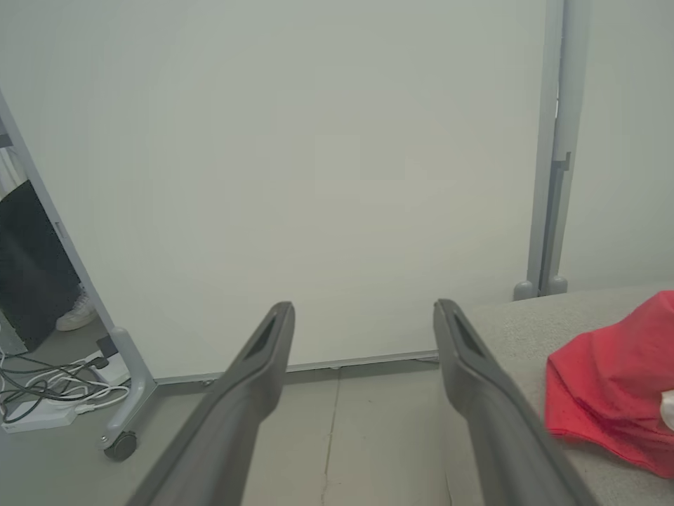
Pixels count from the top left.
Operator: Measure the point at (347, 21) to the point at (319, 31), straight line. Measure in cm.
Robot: 5.0
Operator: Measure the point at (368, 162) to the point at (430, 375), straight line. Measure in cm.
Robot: 55.4
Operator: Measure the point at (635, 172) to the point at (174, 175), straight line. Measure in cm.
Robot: 90.5
